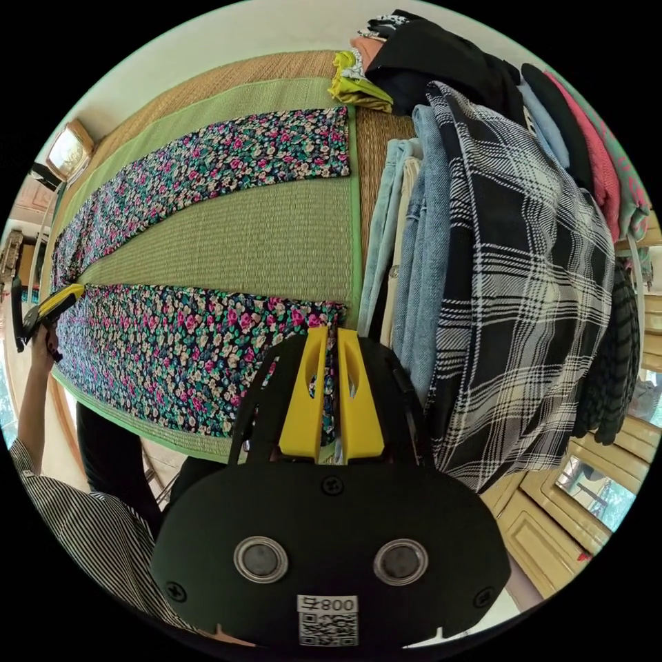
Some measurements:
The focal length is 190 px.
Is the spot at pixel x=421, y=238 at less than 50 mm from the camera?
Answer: no
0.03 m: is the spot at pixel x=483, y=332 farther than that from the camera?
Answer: yes
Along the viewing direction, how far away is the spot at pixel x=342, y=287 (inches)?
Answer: 7.8 in or so.
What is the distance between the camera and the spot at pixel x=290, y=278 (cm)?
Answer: About 19.6 cm.
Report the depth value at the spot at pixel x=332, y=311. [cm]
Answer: Its depth is about 19.5 cm.
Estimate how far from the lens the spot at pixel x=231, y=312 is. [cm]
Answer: Somewhere near 19.7 cm.
